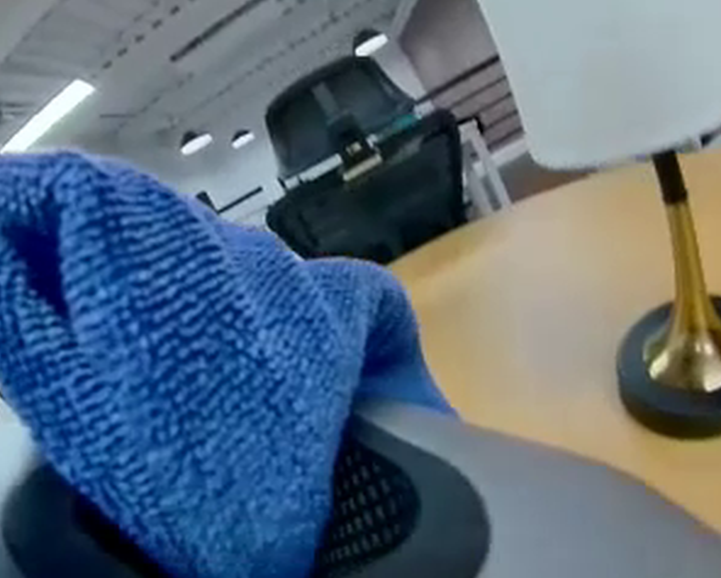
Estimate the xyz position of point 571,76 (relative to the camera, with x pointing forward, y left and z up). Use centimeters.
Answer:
(16.5, -11.4, 10.0)

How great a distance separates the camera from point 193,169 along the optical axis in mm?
4305

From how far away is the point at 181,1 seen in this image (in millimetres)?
2391

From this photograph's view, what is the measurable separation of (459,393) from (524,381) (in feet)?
0.216

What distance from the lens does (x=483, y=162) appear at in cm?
185.3

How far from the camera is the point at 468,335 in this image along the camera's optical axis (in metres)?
0.467

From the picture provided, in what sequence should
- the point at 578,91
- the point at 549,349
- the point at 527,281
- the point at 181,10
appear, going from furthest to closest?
the point at 181,10 → the point at 527,281 → the point at 549,349 → the point at 578,91

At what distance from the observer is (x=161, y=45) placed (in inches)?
107.02

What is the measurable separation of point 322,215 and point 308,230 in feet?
0.171

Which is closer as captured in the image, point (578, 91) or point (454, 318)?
point (578, 91)

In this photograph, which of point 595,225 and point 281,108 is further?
point 281,108

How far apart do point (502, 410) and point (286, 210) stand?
61.4 centimetres

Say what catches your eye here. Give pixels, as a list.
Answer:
- cloth (159, 345)

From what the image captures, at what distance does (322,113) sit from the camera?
71.0cm

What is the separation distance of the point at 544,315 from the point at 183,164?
4.876 m

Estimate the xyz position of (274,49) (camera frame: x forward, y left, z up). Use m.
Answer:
(3.717, 0.931, 2.854)

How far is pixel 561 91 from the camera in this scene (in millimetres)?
175

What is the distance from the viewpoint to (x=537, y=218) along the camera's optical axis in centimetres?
62.2
